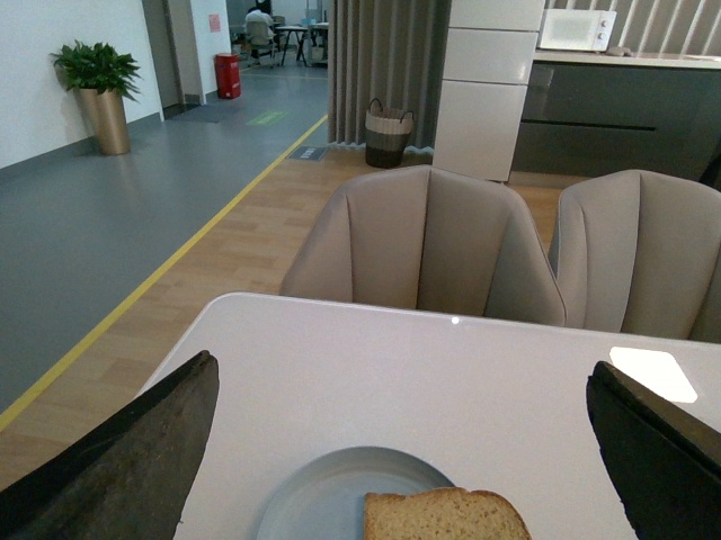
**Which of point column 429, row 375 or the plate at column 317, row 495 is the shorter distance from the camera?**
That's the plate at column 317, row 495.

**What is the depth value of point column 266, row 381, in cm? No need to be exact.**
I'd say 60 cm.

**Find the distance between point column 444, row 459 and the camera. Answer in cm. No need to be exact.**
Estimated at 49 cm.

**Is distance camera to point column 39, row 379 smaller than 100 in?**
Yes.

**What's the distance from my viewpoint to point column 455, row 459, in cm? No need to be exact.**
The depth is 49 cm.

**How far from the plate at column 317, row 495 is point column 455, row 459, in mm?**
About 156 mm apart.

